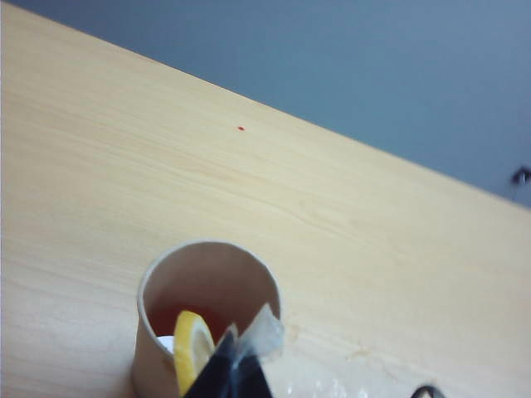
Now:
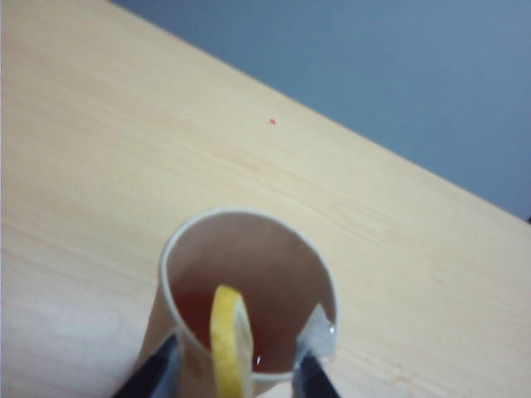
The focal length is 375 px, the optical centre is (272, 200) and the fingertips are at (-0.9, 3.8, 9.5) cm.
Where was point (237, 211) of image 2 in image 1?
[199, 241]
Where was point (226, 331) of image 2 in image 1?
[185, 348]
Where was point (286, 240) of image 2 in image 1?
[242, 259]
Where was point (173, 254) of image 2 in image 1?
[148, 286]
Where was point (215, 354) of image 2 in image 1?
[177, 365]
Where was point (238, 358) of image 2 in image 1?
[195, 365]
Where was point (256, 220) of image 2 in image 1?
[216, 246]
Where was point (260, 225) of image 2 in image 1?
[220, 250]
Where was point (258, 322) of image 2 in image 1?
[226, 321]
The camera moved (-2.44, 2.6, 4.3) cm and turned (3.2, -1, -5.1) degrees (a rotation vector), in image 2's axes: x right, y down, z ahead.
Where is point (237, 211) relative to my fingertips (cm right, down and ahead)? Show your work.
Same point in image 1: (199, 241)
Lens distortion: small
With the camera's turn undone = (199, 241) rotated by (-3.2, 1, 5.1) degrees = (201, 256)
Shift in y = 256 - 211 = 45 px
Pixels from centre = 256 - 200 = 56 px
Depth = (focal length × move down - pixels from centre × move ahead) / shift = (375 × 2.6 - 56 × 4.3) / 45 = (975 - 240.8) / 45 = 734.2 / 45 = 16.3 cm
Right of the camera = (x - centre x) × depth / focal length = (237 - 272) × 16.3 / 375 = -1.5 cm
Down from the camera = (y - centre y) × depth / focal length = (211 - 200) × 16.3 / 375 = 0.5 cm
Offset = (right, down, depth) - fingertips = (-1.5, 0.5, 16.3) - (-0.9, 3.8, 9.5) = (-0.6, -3.3, 6.8) cm
Would the fingertips close on that exact spot? no
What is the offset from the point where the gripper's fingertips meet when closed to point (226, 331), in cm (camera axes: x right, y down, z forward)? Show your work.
Same point in image 1: (185, 348)
Lens distortion: small
With the camera's turn undone = (185, 348) rotated by (-3.2, 1, 5.1) degrees = (176, 364)
Shift in x = 176 - 226 = -50 px
Pixels from centre = 176 - 272 = -96 px
Depth = (focal length × move right - pixels from centre × move ahead) / shift = (375 × (-2.44) - (-96) × 4.3) / (-50) = (-915 - (-412.8)) / (-50) = -502.2 / (-50) = 10.0 cm
Right of the camera = (x - centre x) × depth / focal length = (226 - 272) × 10.0 / 375 = -1.2 cm
Down from the camera = (y - centre y) × depth / focal length = (331 - 200) × 10.0 / 375 = 3.5 cm
Offset = (right, down, depth) - fingertips = (-1.2, 3.5, 10.0) - (-0.9, 3.8, 9.5) = (-0.3, -0.3, 0.5) cm
Would the fingertips close on that exact spot? maybe
